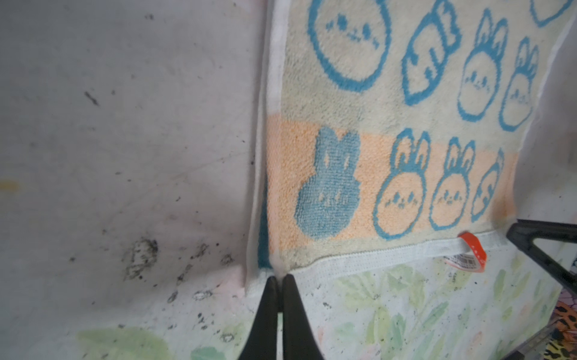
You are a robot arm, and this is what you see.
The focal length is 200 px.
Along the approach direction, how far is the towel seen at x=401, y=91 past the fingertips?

Around 5.7 cm.

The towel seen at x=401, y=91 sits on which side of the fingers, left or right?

Right.

